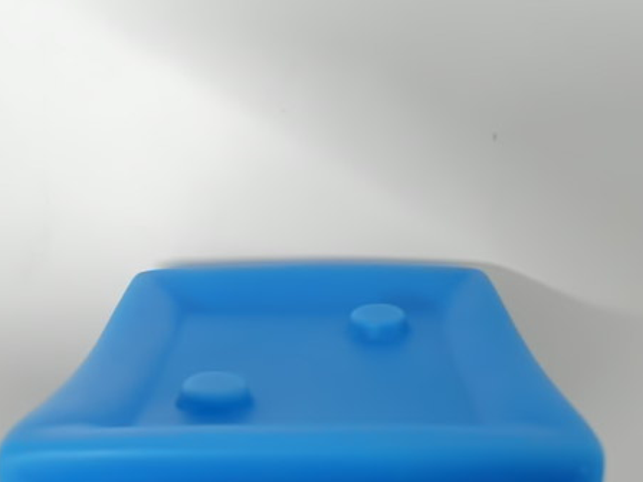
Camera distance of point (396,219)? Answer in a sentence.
From the viewpoint of this photo, point (396,219) is 12cm away.
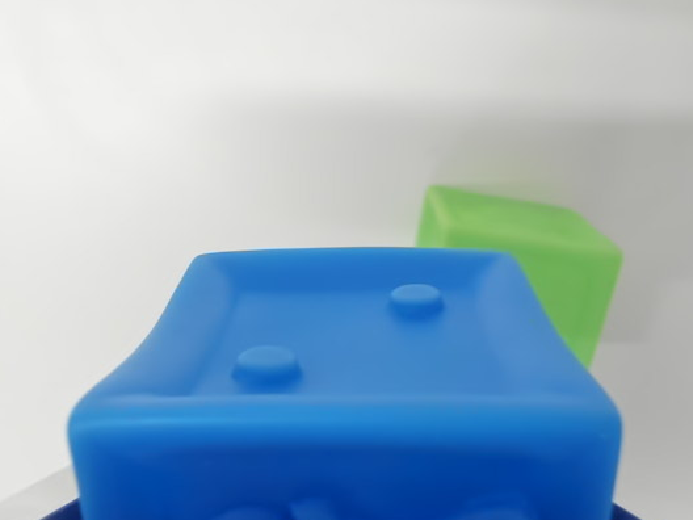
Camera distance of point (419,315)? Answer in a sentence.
From the viewpoint of this photo, point (419,315) is 9cm away.
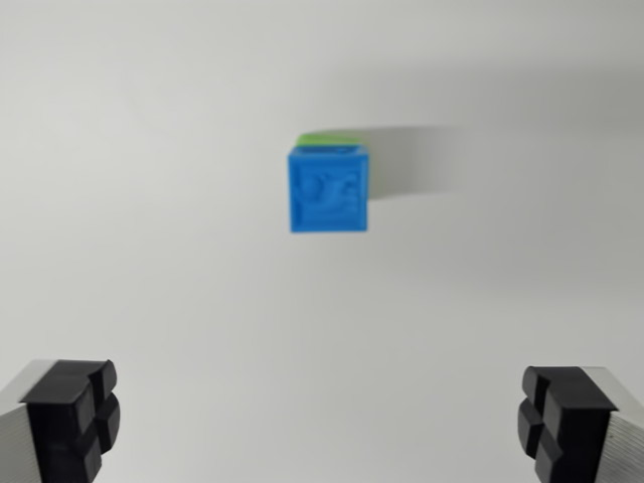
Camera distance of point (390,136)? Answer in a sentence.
From the viewpoint of this photo, point (390,136) is 43cm away.
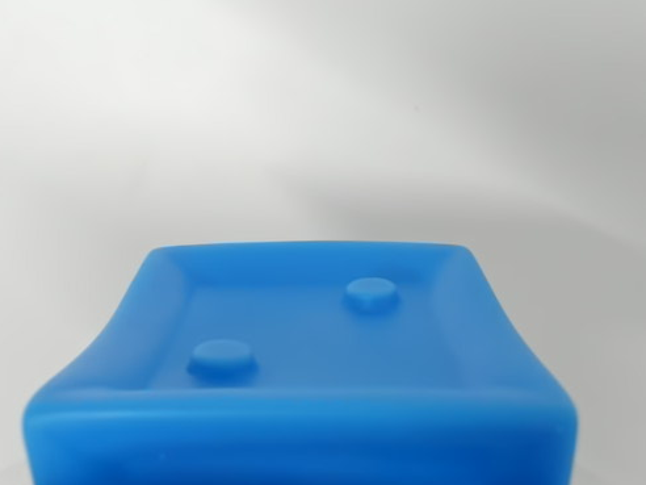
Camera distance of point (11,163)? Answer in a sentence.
From the viewpoint of this photo, point (11,163) is 17cm away.
